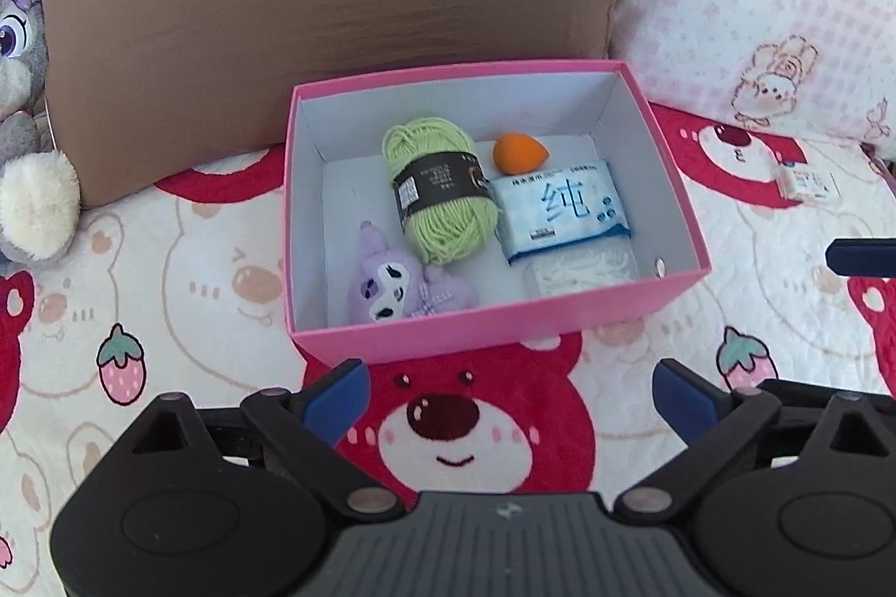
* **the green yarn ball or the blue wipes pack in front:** green yarn ball
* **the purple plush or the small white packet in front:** purple plush
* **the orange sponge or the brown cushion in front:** brown cushion
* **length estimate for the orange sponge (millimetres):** 54
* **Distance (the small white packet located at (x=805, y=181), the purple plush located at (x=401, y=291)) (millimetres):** 468
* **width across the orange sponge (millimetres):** 38
